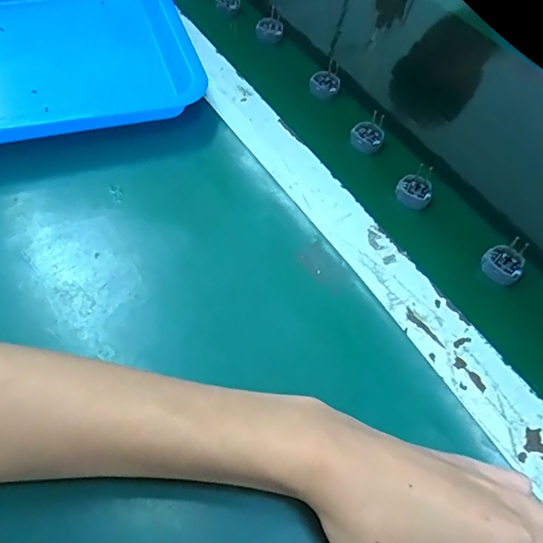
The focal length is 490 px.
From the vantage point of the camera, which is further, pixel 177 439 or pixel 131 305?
pixel 131 305

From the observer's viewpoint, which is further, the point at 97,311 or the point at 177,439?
the point at 97,311

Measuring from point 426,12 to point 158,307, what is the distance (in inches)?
42.43

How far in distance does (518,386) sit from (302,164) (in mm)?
230

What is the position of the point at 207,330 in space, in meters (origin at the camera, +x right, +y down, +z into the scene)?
(-0.041, 0.038, 0.315)

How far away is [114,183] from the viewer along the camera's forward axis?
38.4cm

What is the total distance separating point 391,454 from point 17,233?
29.1cm

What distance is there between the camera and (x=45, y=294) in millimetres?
318

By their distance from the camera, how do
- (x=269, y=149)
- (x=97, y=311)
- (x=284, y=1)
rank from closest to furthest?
(x=97, y=311) → (x=269, y=149) → (x=284, y=1)

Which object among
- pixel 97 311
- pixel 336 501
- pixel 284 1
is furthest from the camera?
pixel 284 1

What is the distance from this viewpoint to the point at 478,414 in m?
0.294

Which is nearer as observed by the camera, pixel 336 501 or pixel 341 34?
pixel 336 501

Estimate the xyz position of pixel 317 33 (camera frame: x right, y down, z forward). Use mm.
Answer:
(137, -706, 1446)

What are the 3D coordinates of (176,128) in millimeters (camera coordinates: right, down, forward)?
(-83, -125, 427)

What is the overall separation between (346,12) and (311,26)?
4.87 inches

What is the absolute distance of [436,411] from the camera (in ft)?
0.966

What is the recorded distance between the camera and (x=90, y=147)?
39.9 cm

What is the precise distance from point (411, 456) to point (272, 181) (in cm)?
23.7

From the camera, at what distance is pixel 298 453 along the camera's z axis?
8.72 inches

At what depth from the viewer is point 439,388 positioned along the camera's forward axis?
0.302 meters

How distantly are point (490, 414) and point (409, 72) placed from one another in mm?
1116

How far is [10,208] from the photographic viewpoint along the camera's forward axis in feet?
1.195

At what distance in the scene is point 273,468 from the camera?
221mm
